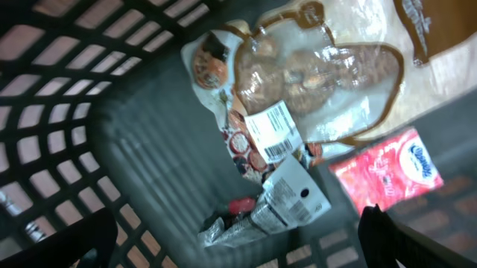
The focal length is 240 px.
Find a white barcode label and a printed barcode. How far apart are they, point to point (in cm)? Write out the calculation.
White barcode label: at (270, 125), depth ≈ 20.7 cm
Printed barcode: at (299, 212), depth ≈ 23.3 cm
Offset across the image ≈ 8.9 cm
Depth offset = 23.3 - 20.7 = 2.6 cm
Total distance = √(offset across the image² + depth offset²) = √(8.9² + 2.6²) = 9.3 cm
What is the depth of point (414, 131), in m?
0.20
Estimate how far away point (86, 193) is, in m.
0.21
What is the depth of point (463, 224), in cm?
17.6
